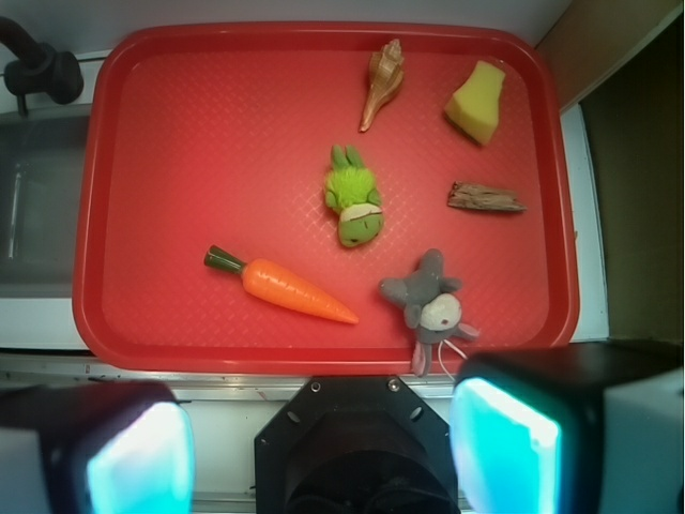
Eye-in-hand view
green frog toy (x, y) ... <353, 195>
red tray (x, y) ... <215, 138>
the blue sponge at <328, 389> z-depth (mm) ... can't see any blue sponge
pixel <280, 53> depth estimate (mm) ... 314
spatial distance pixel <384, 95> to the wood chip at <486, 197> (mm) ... 122
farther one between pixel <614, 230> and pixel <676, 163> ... pixel <614, 230>
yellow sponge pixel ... <477, 101>
